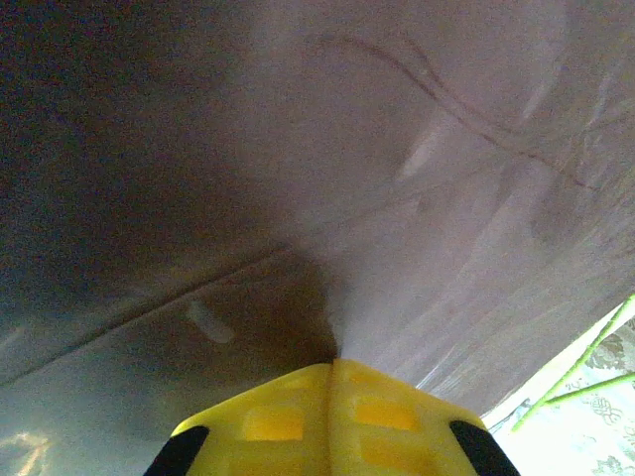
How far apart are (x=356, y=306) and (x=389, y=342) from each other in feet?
0.096

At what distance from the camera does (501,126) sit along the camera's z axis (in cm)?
8.0

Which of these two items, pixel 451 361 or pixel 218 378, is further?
pixel 451 361

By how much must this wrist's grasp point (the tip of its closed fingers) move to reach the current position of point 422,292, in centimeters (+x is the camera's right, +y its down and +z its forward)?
(2.5, -2.0, 1.0)

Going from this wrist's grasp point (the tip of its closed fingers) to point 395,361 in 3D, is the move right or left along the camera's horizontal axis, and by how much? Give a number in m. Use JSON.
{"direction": "right", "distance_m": 0.022}

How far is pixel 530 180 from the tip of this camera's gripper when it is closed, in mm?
73

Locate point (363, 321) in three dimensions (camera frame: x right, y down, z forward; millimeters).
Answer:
(11, 21, 96)

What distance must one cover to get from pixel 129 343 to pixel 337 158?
4.4 centimetres

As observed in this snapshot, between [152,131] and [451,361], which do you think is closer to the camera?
[152,131]

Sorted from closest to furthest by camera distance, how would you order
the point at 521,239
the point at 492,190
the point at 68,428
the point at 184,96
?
the point at 184,96 < the point at 68,428 < the point at 492,190 < the point at 521,239

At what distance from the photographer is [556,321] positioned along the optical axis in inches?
8.75

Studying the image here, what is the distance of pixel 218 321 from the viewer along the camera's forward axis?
69 millimetres

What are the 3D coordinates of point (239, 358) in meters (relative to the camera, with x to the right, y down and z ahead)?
(-0.017, 0.024, 0.079)

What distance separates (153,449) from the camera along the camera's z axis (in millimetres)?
83

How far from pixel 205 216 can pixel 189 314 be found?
0.019 meters

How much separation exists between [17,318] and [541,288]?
178 mm

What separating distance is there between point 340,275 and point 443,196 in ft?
0.091

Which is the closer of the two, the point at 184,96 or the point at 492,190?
the point at 184,96

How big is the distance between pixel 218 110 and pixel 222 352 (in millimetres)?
48

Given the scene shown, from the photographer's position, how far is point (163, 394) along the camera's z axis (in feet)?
0.240

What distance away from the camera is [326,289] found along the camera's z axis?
0.079m

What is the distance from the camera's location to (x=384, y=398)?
2.83 inches

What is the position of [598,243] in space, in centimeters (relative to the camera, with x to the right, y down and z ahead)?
(12.4, 0.2, 17.0)

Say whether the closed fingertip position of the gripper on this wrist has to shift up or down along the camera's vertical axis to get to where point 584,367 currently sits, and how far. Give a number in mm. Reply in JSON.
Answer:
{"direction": "down", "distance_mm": 181}

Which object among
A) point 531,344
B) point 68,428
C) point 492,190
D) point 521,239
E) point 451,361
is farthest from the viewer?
point 531,344

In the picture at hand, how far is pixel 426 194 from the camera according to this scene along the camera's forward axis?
79 millimetres

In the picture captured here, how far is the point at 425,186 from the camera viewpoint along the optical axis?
0.254 ft
